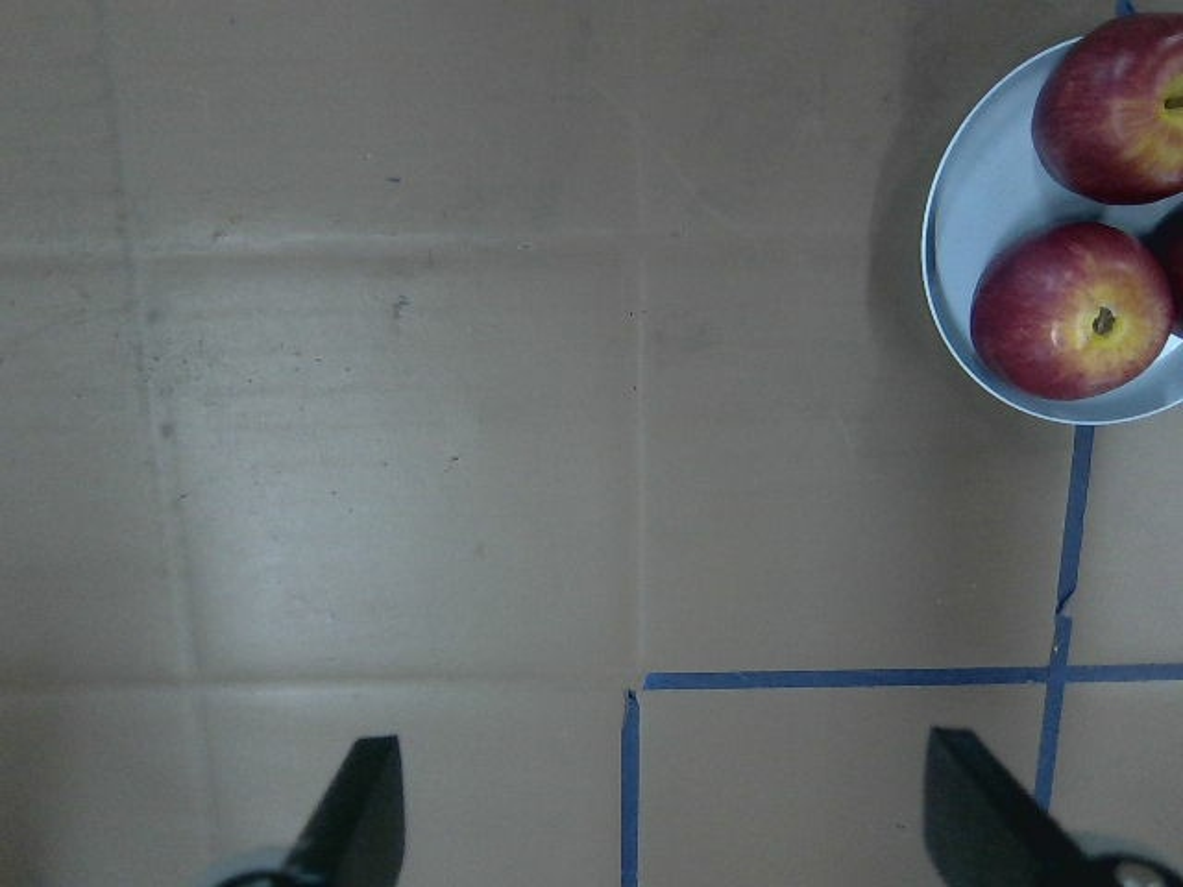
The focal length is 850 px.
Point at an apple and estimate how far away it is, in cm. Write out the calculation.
Position in the image: (1074, 305)
Endpoints: (1043, 231), (1097, 394)
Span in the image = sqrt((1097 - 1043)**2 + (394 - 231)**2) = 172 px
Actual span ~ 7.5 cm
Depth = focal length * actual span / span in the image = 850 * 7.5 / 172 = 37.1 cm
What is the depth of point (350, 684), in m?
0.471
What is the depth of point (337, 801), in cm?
12.2
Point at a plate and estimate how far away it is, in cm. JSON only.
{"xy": [991, 194], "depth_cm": 41.3}
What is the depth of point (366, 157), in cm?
41.2
